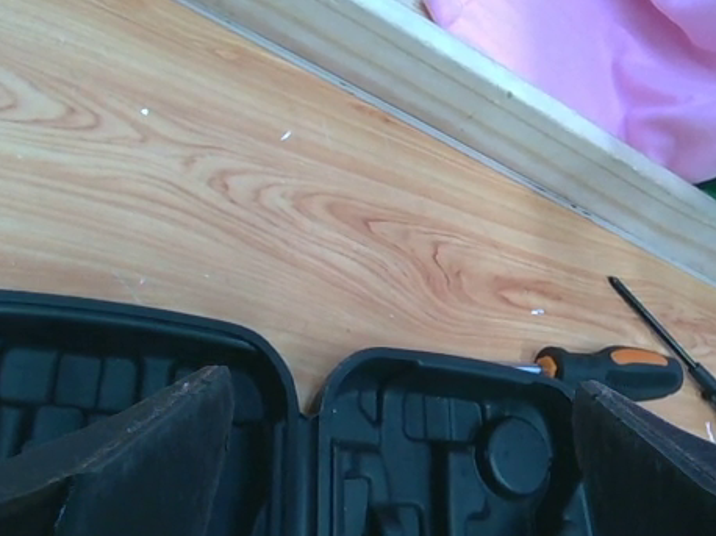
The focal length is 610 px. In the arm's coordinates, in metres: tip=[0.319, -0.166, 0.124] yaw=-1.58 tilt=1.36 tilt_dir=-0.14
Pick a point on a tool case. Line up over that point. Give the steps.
Tool case: pixel (388, 524)
Spot straight below the gripper: (281, 452)
Error right in the picture ≈ 0.048 m
Error up in the picture ≈ -0.019 m
Picture right, in the arm's axes = (cos(yaw), sin(yaw)) = (cos(-1.58), sin(-1.58)) = (-0.009, -1.000)
Picture up, in the arm's axes = (-sin(yaw), cos(yaw)) = (1.000, -0.009)
Move = error right × picture right + error up × picture up = 0.048 × (-0.009, -1.000) + (-0.019) × (1.000, -0.009) = (-0.019, -0.048) m
New position = tip + move = (0.319, -0.166) + (-0.019, -0.048) = (0.300, -0.214) m
Distance to move = √((-0.019)² + (-0.048)²) = 0.052 m
Lined up already (within 0.02 m)? 0.052 ≥ 0.02, so no
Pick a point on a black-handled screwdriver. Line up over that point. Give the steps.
Black-handled screwdriver: pixel (638, 372)
Spot straight below the gripper: (281, 452)
Error right in the picture ≈ 0.193 m
Error up in the picture ≈ 0.070 m
Picture right, in the arm's axes = (cos(yaw), sin(yaw)) = (cos(-1.58), sin(-1.58)) = (-0.009, -1.000)
Picture up, in the arm's axes = (-sin(yaw), cos(yaw)) = (1.000, -0.009)
Move = error right × picture right + error up × picture up = 0.193 × (-0.009, -1.000) + 0.070 × (1.000, -0.009) = (0.068, -0.194) m
New position = tip + move = (0.319, -0.166) + (0.068, -0.194) = (0.387, -0.360) m
Distance to move = √(0.068² + (-0.194)²) = 0.206 m
Lined up already (within 0.02 m)? 0.206 ≥ 0.02, so no
